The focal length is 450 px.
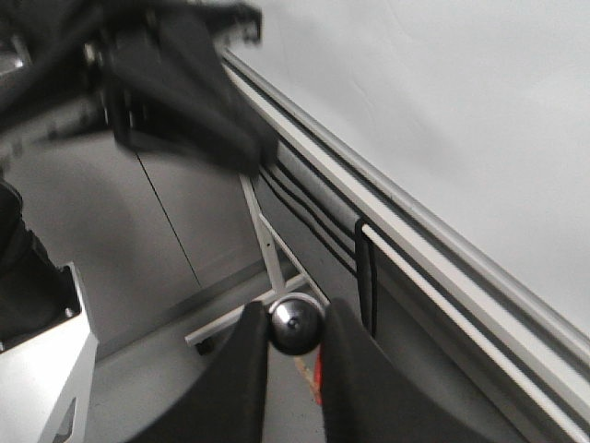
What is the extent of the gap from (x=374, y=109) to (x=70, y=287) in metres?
0.37

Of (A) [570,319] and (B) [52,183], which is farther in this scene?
(B) [52,183]

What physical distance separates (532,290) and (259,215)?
0.78 metres

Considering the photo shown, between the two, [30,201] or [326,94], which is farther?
[30,201]

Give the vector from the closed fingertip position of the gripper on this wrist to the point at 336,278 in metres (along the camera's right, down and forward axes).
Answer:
(0.057, 0.071, 0.585)

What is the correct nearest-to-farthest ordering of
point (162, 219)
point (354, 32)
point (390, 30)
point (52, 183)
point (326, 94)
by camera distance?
point (390, 30) → point (354, 32) → point (326, 94) → point (52, 183) → point (162, 219)

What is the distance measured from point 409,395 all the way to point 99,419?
4.314ft

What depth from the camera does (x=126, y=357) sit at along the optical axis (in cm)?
128.4

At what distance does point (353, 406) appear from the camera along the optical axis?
0.228 ft

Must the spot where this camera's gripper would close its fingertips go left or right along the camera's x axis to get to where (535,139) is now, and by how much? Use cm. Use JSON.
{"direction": "right", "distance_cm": 13.3}

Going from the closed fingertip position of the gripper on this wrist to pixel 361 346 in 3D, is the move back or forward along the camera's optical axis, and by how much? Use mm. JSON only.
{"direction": "back", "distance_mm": 30}

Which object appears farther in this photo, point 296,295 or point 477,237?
point 477,237

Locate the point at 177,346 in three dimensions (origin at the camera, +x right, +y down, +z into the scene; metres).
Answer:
(-0.344, 0.382, 1.287)

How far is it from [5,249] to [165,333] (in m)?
0.99

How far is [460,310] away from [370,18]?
272 millimetres

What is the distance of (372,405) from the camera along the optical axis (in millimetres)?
68

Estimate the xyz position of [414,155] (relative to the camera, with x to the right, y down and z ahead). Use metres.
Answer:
(0.094, -0.046, 0.368)

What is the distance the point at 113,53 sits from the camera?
0.620ft

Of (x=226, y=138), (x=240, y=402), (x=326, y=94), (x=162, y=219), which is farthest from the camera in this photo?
(x=162, y=219)

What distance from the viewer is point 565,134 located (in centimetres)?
24.0

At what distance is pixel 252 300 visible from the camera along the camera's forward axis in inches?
51.77

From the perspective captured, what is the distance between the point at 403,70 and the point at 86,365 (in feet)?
1.37

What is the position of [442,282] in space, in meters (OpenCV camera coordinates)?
(0.130, 0.064, 0.410)

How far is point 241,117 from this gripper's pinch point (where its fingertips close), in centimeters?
10.3

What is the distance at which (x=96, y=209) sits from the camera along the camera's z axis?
973 millimetres

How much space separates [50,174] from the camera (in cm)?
87.5

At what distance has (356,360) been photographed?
0.271ft
